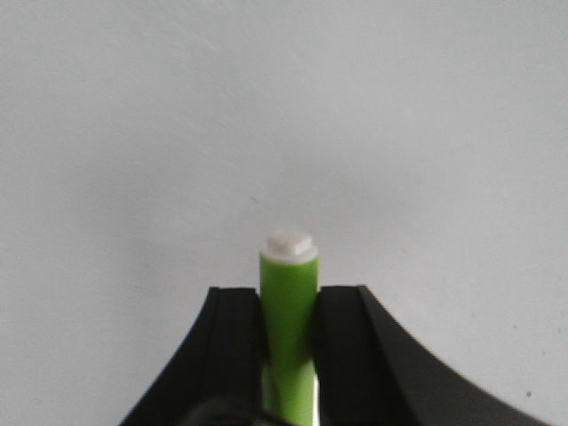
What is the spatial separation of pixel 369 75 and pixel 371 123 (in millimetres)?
21

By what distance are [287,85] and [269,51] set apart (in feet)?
0.055

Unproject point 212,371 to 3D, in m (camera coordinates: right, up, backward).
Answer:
(-0.013, -0.032, -0.083)

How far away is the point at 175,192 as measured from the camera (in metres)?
0.194

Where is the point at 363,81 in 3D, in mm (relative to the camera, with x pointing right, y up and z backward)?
(36, 54, -193)

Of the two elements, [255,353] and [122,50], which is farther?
[122,50]

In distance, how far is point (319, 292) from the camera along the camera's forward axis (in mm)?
114

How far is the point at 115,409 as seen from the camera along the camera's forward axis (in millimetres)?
193

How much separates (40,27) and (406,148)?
16.8 centimetres

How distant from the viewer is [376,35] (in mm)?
192

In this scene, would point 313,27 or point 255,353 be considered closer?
point 255,353

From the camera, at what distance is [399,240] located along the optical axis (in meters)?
0.195

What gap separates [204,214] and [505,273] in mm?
136

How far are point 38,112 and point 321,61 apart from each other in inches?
4.95

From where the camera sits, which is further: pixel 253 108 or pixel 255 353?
pixel 253 108

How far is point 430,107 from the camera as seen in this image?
19.4 centimetres

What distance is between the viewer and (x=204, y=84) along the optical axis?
193mm

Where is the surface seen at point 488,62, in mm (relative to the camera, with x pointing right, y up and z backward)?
(91, 62, -194)

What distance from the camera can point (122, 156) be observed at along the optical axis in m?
0.193

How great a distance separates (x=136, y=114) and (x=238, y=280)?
3.39 inches

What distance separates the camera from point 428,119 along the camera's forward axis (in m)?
0.194
